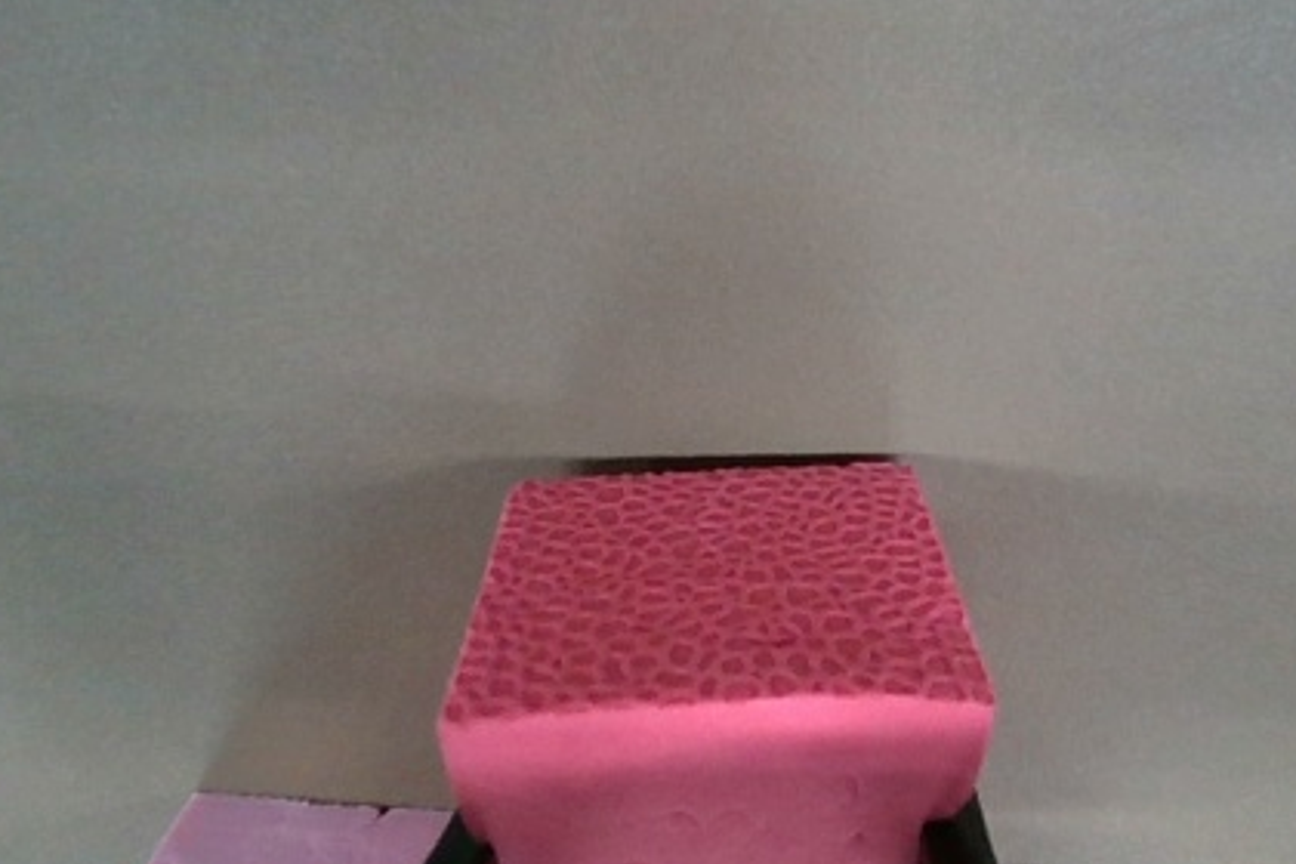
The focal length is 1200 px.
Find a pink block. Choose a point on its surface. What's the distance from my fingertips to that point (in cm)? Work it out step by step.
Where the fingertips would meet: pixel (724, 807), depth ≈ 16.4 cm
Pink block: pixel (717, 708), depth ≈ 12.3 cm
Forward = object depth - fingertip depth = 12.3 - 16.4 = -4.1 cm
Right of the fingertips ≈ 0.2 cm
Down from the fingertips ≈ -2.5 cm
Total distance = √(forward² + right² + down²) = √((-4.1)² + 0.2² + (-2.5)²) = 4.8 cm
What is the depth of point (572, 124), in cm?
16.9
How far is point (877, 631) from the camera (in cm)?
13.6
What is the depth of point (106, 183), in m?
0.173
